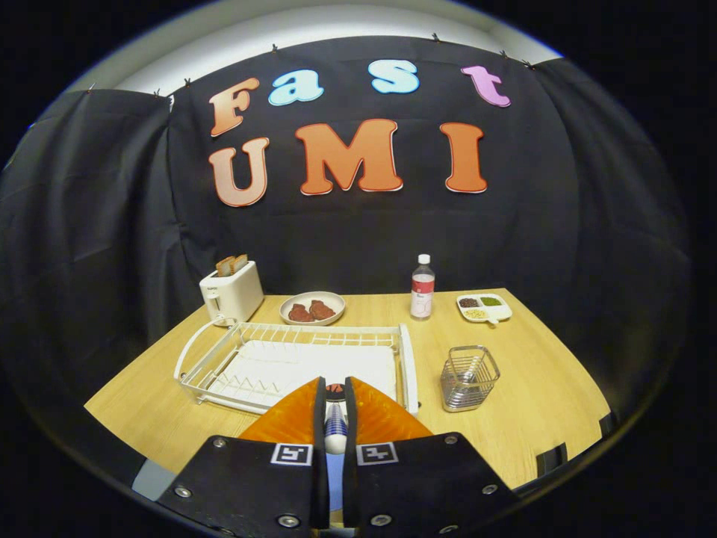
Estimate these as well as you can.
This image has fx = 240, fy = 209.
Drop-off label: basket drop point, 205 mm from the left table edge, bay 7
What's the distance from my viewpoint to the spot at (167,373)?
37.8 cm.

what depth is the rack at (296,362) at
46.3 cm.

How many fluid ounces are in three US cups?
24 fluid ounces

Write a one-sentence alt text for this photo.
A fisheye view over a robot gripper shows a white dish rack, a toaster with bread, a plate of food, a bottle and a wire basket, with letters spelling "Fast UMI" behind them.

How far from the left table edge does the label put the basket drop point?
The label puts the basket drop point 205 mm from the left table edge.

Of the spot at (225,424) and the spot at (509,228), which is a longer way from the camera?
The spot at (509,228).

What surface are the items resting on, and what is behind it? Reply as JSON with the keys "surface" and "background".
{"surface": "light wooden table", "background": "black curtain with colorful letters"}

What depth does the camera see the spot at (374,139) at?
69.6 cm.

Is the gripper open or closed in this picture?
The gripper is nearly closed, with only a narrow gap between its fingers.

